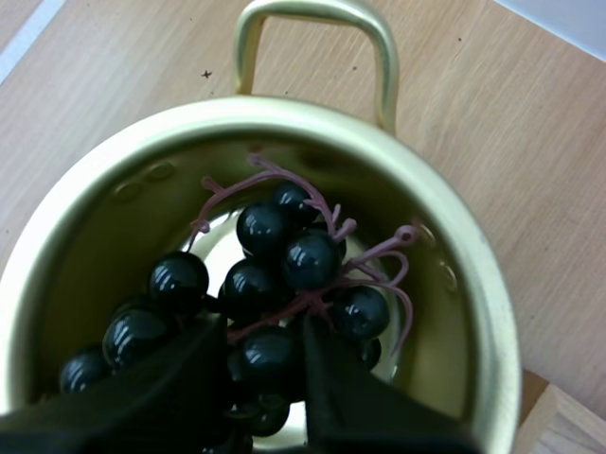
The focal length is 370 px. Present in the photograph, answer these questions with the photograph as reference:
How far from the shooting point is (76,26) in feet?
0.693

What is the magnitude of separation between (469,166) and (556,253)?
0.058 metres

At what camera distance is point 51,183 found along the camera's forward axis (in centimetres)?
20.1

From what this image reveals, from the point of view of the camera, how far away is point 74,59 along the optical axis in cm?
20.9

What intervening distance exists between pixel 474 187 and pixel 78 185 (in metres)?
0.170

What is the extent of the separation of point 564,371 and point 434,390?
0.081 m

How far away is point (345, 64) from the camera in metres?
0.193

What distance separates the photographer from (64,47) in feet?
0.690

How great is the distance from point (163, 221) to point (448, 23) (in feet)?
0.575

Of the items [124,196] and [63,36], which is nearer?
[124,196]

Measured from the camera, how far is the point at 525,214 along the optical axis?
177 millimetres

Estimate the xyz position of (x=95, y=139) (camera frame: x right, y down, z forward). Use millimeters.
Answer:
(-116, -51, 202)

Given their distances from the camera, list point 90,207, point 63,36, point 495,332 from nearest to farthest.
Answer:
point 495,332 < point 90,207 < point 63,36

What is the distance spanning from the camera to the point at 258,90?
0.197 meters

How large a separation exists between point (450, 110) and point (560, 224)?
77 mm

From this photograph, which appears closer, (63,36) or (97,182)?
(97,182)

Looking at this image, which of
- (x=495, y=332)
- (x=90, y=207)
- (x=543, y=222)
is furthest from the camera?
(x=543, y=222)

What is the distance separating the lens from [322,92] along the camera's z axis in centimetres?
19.3

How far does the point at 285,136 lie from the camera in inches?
4.65

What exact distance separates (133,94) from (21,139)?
70mm

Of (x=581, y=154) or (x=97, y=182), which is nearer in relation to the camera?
(x=97, y=182)

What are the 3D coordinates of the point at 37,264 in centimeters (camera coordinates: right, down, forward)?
(-8.7, 1.1, 11.9)

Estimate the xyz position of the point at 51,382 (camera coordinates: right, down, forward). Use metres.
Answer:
(-0.089, 0.053, 0.127)
